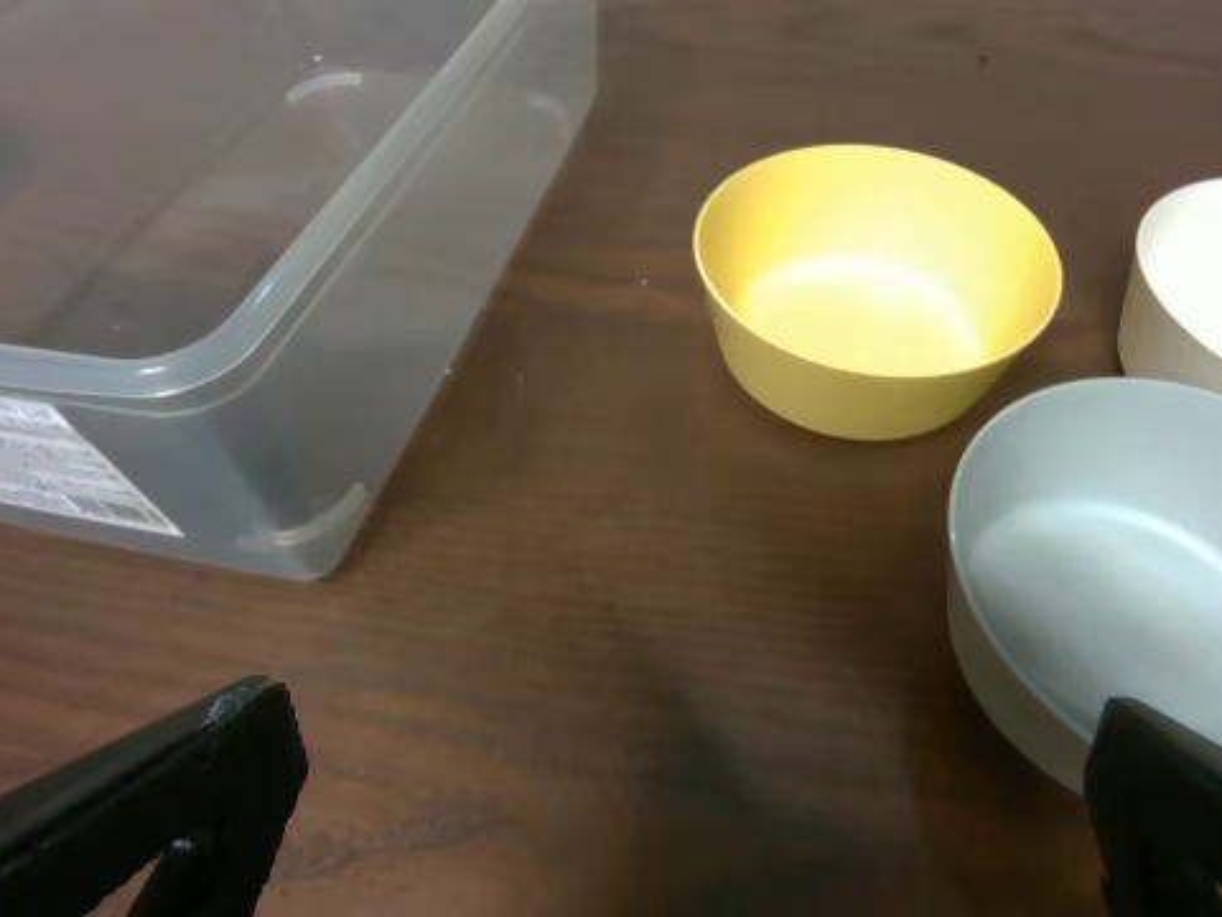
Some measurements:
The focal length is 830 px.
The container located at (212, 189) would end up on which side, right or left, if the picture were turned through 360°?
left
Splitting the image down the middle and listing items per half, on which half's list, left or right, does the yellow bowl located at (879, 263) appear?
right
